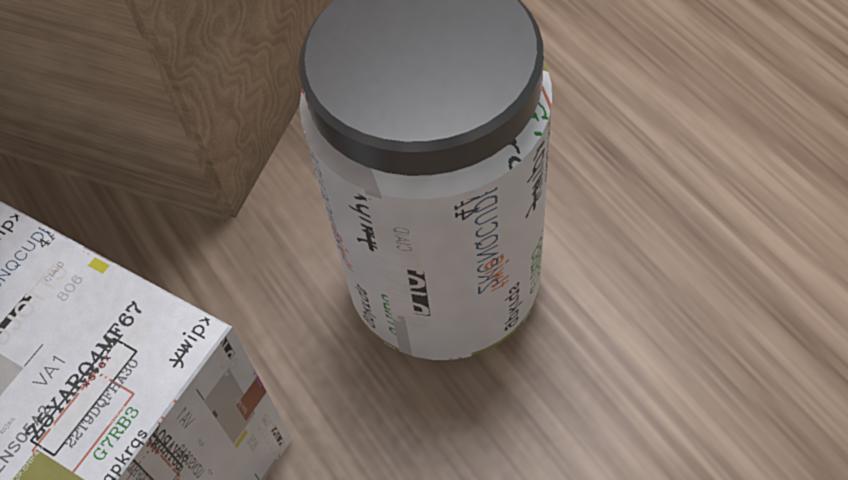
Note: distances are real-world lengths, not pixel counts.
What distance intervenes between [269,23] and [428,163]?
158mm

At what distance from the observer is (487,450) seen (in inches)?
13.78

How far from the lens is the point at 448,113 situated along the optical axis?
0.857 feet

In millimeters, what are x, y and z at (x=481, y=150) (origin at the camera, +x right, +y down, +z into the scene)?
(16, -24, 264)

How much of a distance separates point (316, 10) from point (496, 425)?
7.84 inches

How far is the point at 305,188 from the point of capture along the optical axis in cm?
41.6

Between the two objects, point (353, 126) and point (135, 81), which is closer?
point (353, 126)

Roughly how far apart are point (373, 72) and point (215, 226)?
0.162 meters

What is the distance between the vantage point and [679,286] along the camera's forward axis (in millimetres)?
379

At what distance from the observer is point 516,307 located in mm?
352

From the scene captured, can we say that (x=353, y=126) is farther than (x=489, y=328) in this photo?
No

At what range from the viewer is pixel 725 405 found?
35.2 centimetres

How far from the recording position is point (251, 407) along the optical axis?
313 millimetres

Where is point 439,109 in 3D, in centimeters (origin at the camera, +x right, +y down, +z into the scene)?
(0.4, -3.5, 26.2)

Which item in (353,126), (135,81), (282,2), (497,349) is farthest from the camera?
(282,2)

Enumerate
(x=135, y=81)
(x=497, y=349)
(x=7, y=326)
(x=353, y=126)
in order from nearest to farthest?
(x=353, y=126), (x=7, y=326), (x=135, y=81), (x=497, y=349)

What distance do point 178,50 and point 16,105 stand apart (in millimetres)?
100

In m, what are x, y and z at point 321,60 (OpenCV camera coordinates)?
(-0.029, -0.051, 0.274)

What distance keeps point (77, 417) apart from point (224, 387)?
43 mm

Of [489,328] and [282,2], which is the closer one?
[489,328]

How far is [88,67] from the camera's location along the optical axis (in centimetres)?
34.4

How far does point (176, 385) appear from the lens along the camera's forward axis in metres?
0.269

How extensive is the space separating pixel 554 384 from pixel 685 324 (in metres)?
0.056
